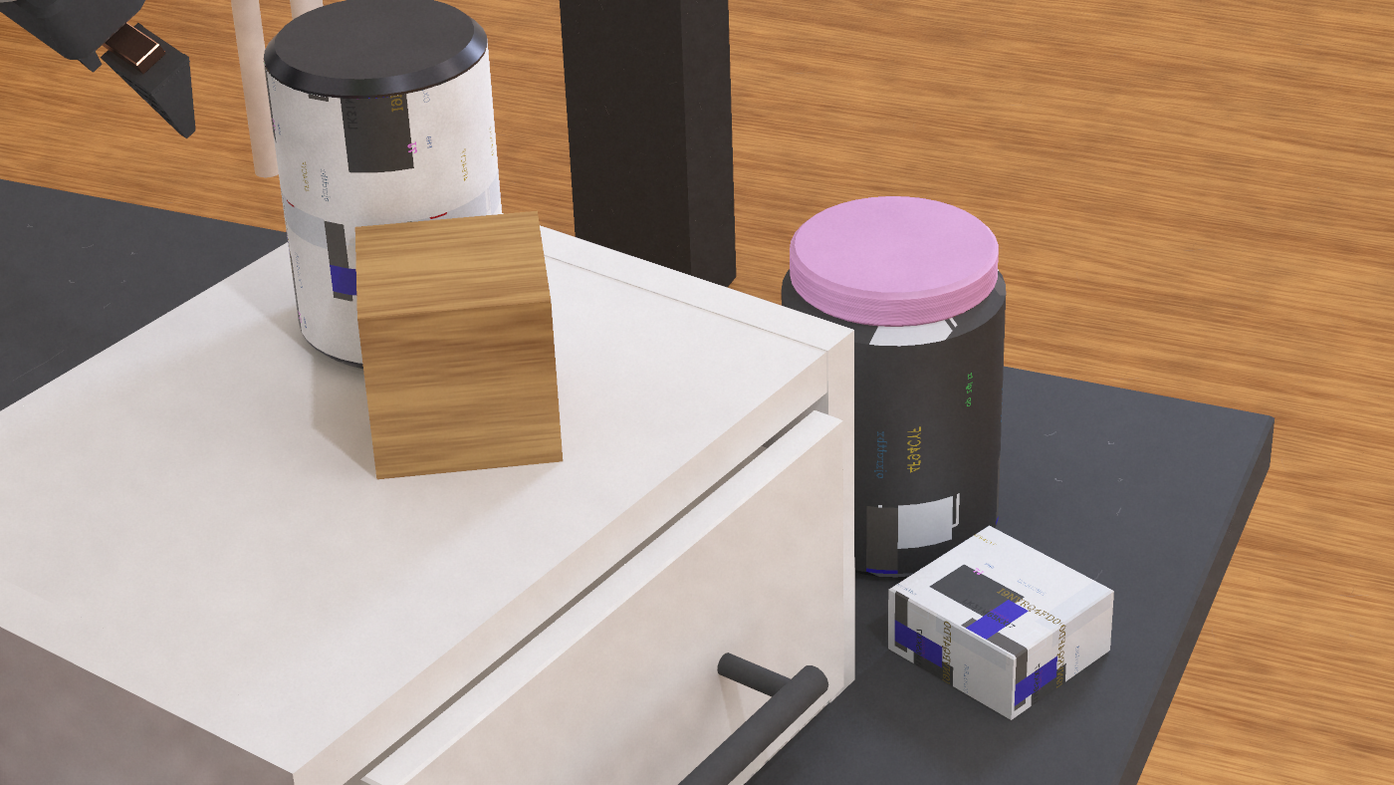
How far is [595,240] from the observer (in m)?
2.419

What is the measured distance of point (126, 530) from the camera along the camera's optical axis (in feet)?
2.647

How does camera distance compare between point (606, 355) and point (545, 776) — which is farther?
point (606, 355)

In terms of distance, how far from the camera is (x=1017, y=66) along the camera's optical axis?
2.900m

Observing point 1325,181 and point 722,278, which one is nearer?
point 722,278

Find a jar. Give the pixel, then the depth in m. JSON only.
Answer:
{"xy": [912, 368], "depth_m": 0.973}

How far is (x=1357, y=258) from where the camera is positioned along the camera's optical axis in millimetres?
2507

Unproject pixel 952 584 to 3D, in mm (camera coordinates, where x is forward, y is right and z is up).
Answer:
(977, 97, -73)

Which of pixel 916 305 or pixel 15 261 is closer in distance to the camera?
pixel 916 305

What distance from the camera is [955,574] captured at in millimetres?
982

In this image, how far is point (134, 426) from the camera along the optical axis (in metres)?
0.858

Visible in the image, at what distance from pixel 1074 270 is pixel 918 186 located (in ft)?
0.755

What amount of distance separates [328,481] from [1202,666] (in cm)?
127.4

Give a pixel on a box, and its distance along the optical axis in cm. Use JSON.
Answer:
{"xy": [1000, 621], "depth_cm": 95.6}

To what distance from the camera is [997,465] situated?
3.381ft

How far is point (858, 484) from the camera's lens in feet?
3.294

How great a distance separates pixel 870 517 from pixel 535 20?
211.4cm

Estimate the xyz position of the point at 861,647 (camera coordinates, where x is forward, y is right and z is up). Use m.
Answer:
(0.994, 0.064, -0.098)

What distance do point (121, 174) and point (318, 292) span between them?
6.389 ft
